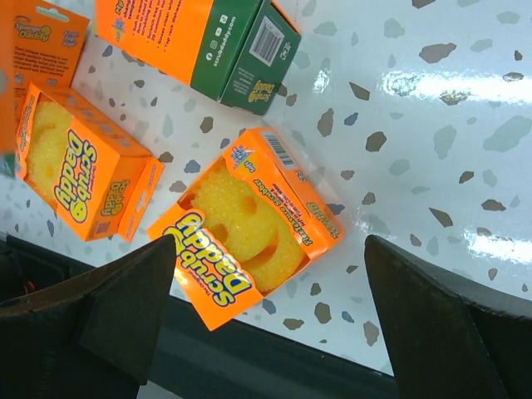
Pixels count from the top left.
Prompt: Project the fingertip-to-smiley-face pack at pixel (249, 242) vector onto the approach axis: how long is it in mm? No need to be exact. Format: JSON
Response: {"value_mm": 54}

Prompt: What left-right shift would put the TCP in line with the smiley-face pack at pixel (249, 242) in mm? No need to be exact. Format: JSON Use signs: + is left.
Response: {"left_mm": 16}

